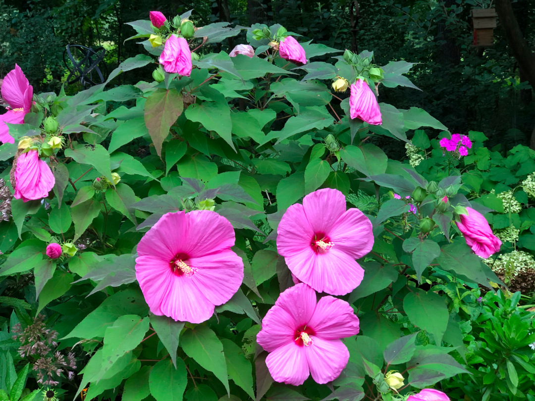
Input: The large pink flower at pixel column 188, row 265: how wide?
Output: 0.19m
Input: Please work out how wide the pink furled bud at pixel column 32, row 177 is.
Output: 0.07m
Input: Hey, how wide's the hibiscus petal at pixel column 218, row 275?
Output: 0.09m
